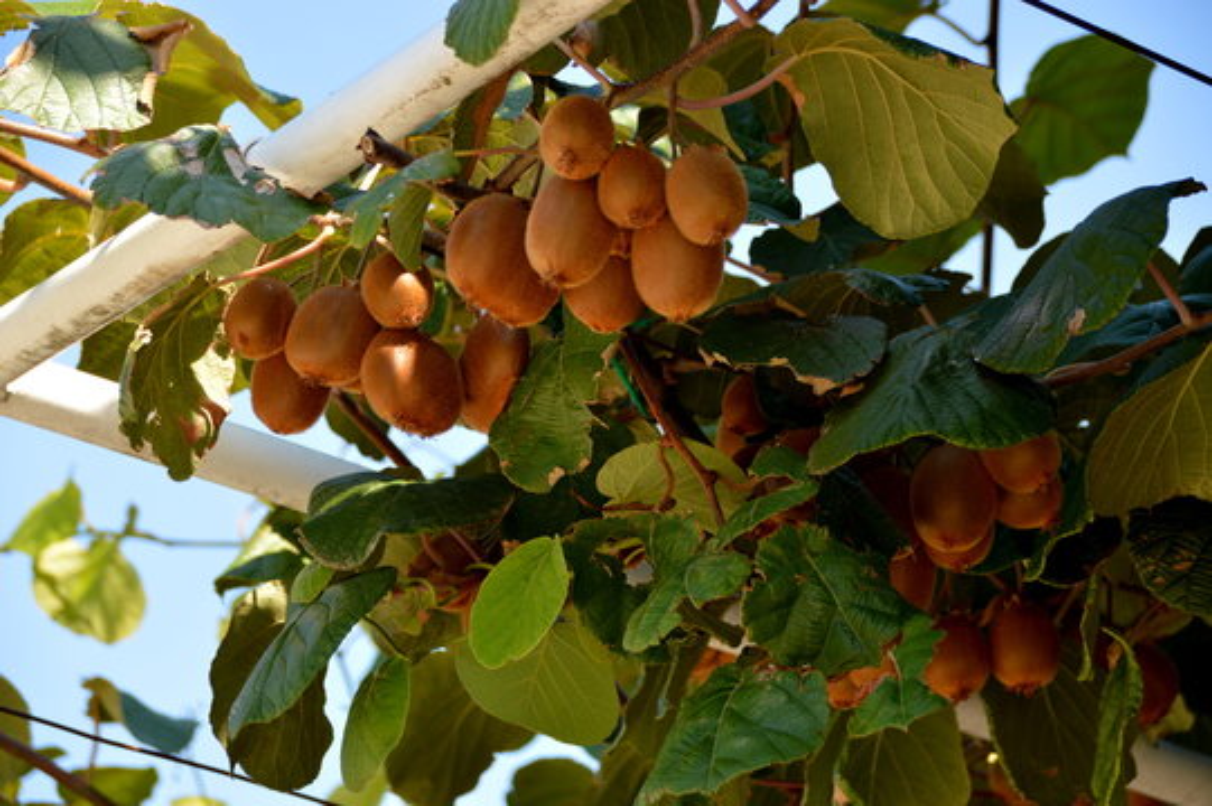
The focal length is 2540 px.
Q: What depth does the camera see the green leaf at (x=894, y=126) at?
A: 51 inches or so.
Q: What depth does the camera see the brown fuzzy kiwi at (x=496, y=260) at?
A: 46 inches or so.
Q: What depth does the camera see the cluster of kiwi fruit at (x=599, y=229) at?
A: 46 inches or so.
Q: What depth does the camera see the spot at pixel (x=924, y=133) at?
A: 51 inches or so.
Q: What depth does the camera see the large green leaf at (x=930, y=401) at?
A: 48 inches or so.
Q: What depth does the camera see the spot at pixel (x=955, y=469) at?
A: 50 inches or so.
